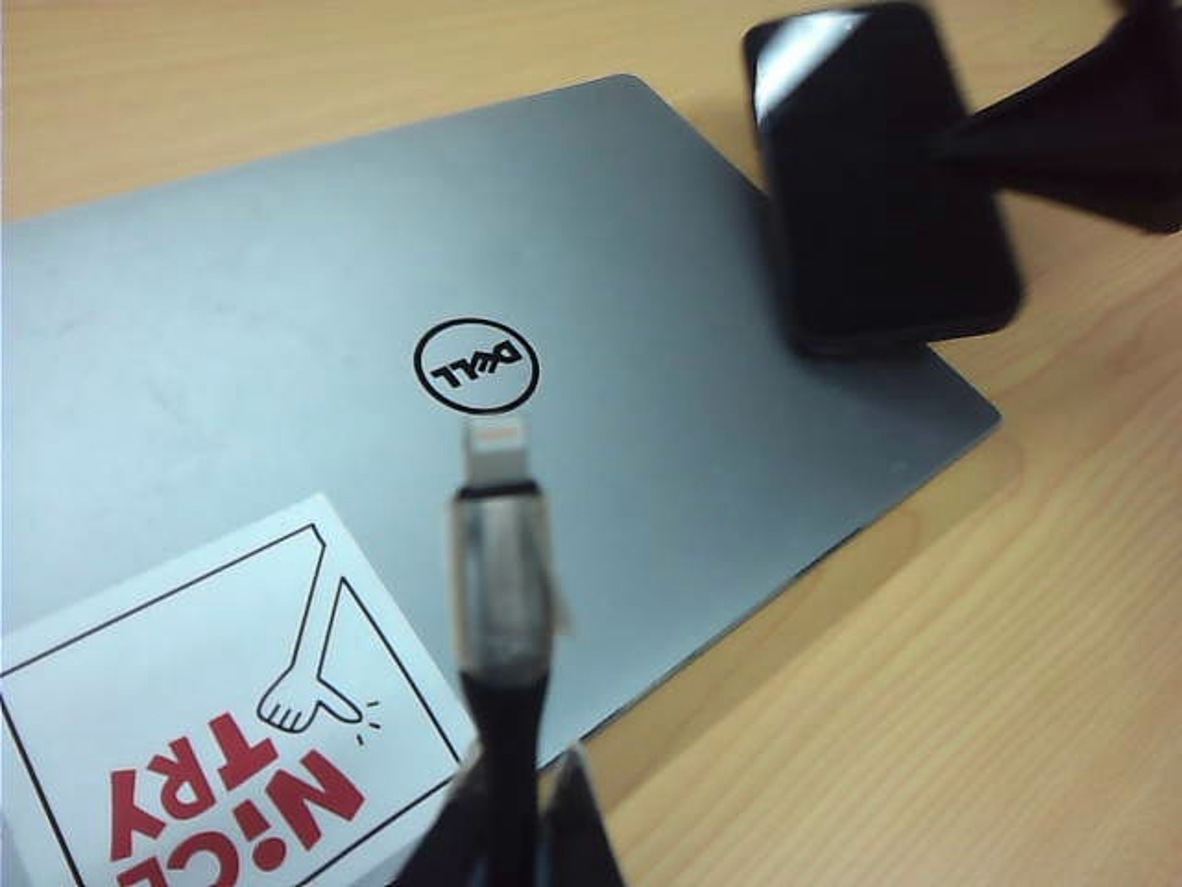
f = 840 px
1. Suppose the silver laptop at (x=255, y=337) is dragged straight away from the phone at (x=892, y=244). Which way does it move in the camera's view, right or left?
left
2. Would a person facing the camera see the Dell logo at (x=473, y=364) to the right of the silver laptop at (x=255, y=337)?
no
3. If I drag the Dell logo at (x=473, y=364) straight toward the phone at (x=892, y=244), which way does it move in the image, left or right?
right
